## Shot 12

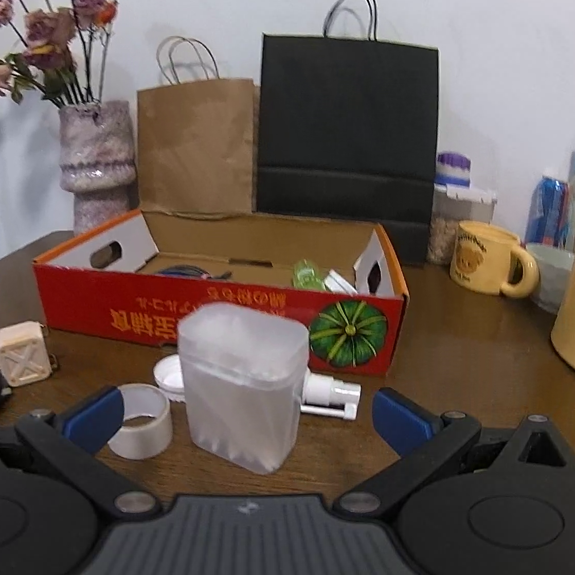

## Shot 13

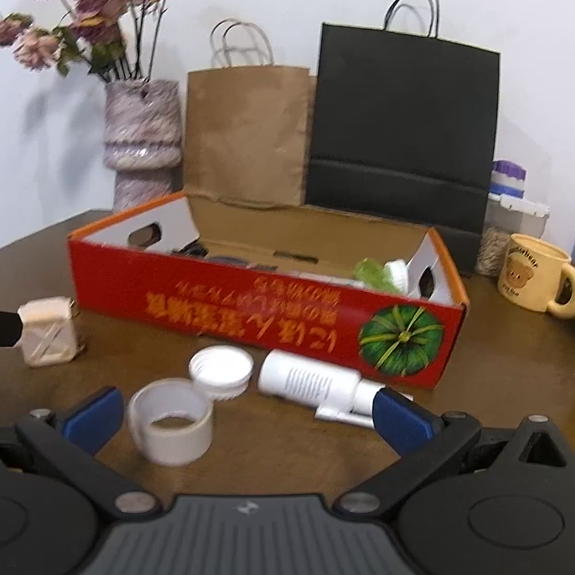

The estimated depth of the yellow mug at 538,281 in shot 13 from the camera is 37.8cm.
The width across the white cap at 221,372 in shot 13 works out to 4.2cm.
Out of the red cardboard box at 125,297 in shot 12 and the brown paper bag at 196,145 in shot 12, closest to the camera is the red cardboard box.
